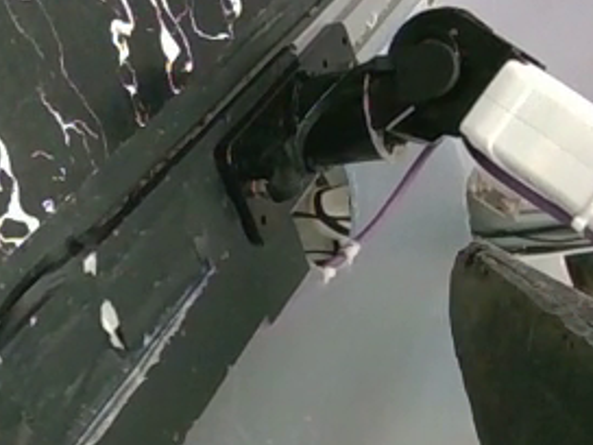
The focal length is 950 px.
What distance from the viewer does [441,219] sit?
0.862 metres

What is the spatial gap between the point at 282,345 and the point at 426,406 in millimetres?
237

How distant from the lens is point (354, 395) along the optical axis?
0.685 metres

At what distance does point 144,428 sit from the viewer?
480mm

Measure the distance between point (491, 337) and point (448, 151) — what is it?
0.770 m

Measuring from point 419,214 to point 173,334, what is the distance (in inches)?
14.10

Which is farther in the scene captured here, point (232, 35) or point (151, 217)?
point (232, 35)

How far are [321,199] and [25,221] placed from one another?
274 millimetres

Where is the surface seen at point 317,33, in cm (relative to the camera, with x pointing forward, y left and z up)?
(67.7, -1.4, 13.6)

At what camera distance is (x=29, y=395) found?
1.363 ft

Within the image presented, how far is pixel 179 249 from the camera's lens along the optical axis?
52.0 cm

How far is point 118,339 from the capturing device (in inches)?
18.51

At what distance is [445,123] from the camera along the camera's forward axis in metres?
0.558

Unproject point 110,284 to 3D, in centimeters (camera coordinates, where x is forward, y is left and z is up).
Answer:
(46.9, 9.4, -3.1)

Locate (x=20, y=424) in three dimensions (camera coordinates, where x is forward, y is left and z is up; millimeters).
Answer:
(409, 121, -88)

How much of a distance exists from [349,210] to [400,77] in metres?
0.156

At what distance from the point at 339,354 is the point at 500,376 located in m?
0.545

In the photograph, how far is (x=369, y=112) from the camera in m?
0.573

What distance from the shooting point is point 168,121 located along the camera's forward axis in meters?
0.518
